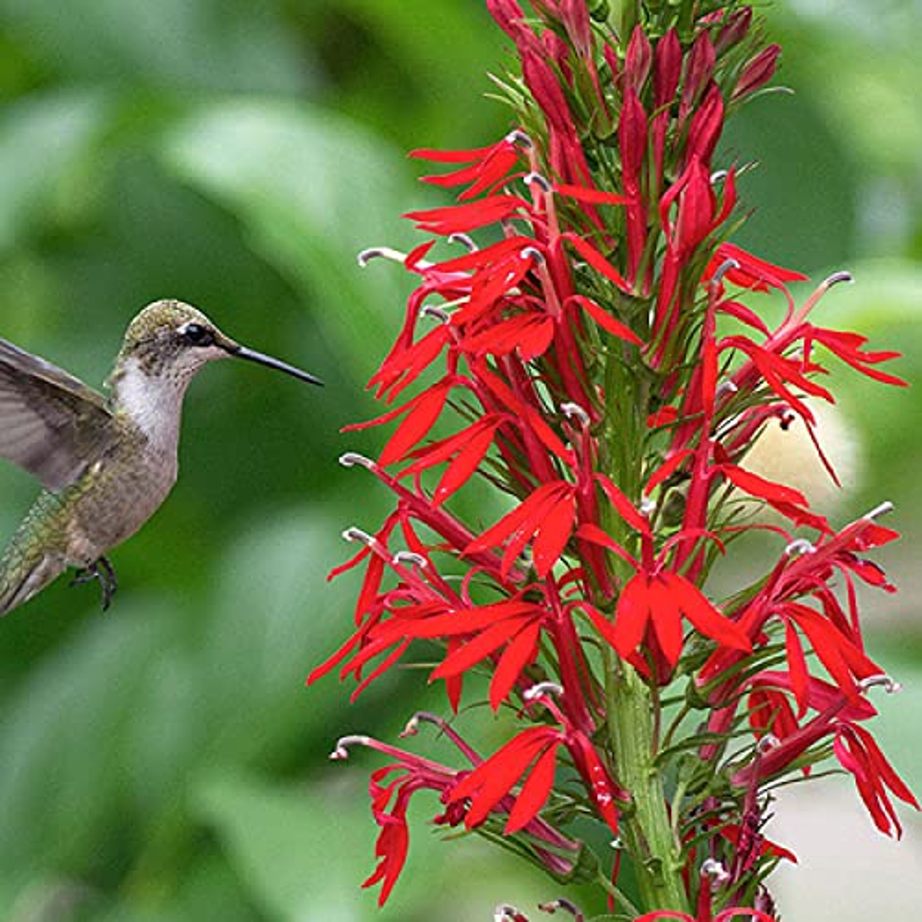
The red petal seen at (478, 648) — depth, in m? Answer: It's roughly 0.46 m from the lens.
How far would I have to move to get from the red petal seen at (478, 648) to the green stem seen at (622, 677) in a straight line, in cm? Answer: I'd say 4 cm.
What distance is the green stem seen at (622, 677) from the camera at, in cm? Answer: It's 49 cm away.
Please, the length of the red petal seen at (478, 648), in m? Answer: Around 0.02 m long.
